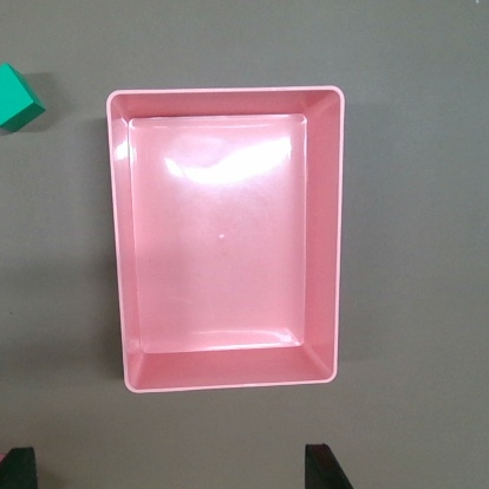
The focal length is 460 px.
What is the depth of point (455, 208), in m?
0.587
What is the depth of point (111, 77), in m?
0.535
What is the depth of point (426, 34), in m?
0.543
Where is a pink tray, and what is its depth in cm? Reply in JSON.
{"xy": [228, 372], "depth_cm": 54.7}
